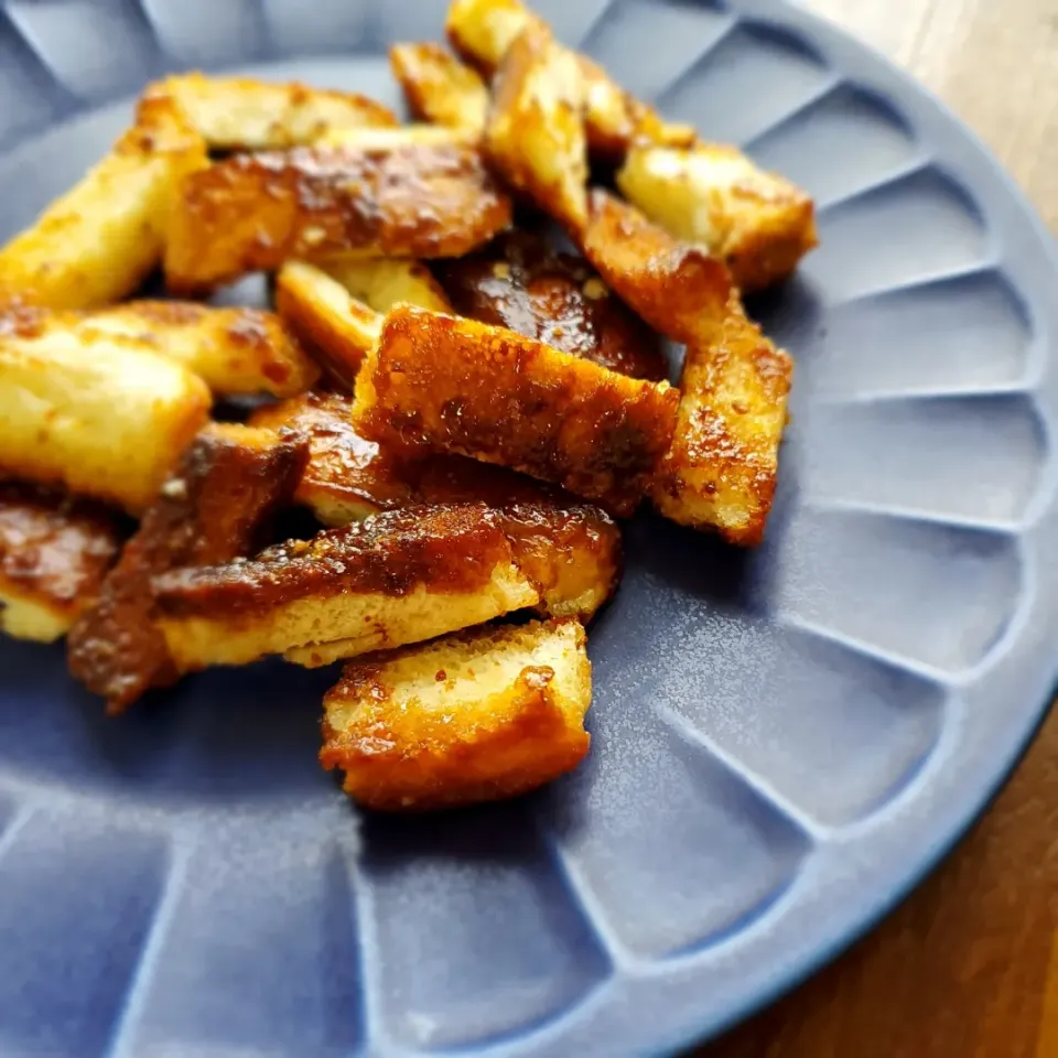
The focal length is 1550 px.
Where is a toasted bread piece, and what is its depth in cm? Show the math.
Position in the image: (348, 591)
Edge pixels: (163, 624), (510, 558)
Span in the image = √((510 − 163)² + (624 − 558)²) = 353 px
Physical span ≈ 5.3 cm
Distance from the camera = focal length × physical span / span in the image = 1550 × 5.3 / 353 = 23.3 cm
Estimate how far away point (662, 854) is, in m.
0.221
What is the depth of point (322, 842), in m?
0.225
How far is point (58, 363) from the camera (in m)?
0.250
